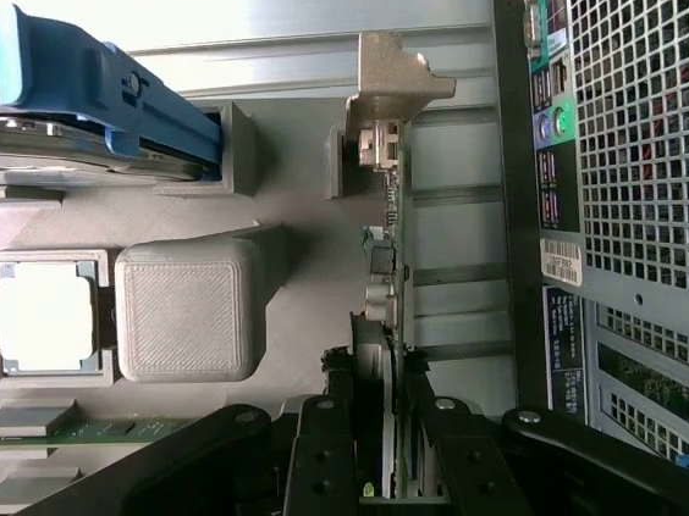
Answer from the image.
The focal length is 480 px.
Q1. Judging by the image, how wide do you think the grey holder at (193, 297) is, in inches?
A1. Around 1.2in across.

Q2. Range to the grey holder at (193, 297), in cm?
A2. Around 9.6cm.

